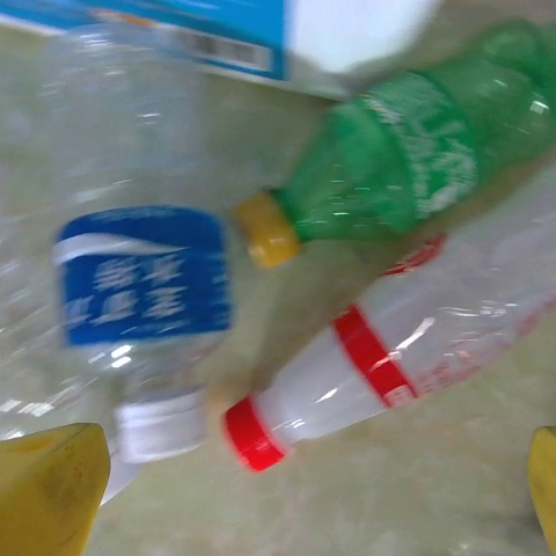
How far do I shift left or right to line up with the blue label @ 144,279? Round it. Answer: About 2 inches to the left, I think.
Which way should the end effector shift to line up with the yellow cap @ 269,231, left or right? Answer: The answer is left.
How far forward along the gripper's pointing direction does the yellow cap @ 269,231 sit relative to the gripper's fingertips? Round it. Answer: 4 inches forward.
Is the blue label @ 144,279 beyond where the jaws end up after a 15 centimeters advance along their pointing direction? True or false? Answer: False.
